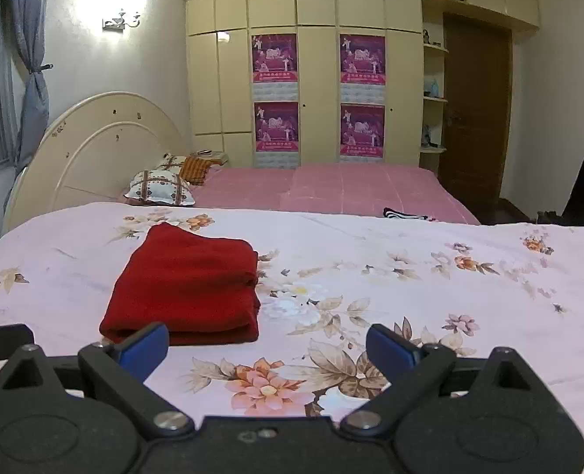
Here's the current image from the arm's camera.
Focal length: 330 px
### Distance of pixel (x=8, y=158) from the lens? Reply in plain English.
Maybe 39.7 inches.

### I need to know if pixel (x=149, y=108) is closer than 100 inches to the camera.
Yep.

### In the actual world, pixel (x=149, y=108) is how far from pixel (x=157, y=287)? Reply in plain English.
The distance is about 79.9 inches.

